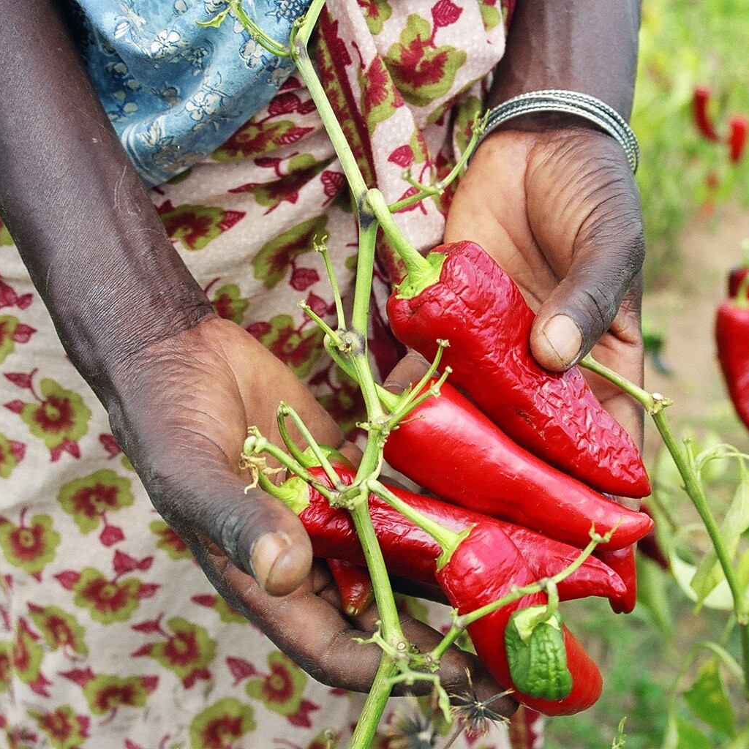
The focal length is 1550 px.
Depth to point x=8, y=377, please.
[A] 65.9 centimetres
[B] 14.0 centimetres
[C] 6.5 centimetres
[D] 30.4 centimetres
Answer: A
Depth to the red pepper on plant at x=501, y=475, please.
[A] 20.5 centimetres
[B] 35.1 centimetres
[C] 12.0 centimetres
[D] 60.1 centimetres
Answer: D
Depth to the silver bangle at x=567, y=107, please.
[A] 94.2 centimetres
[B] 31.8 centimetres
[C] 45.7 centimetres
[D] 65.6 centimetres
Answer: D
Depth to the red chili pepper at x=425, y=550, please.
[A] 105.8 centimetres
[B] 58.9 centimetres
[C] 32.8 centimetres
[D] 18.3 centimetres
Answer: B
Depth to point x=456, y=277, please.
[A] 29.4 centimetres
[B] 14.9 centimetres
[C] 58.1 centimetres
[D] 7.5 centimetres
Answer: C
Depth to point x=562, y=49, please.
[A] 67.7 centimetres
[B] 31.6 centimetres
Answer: A
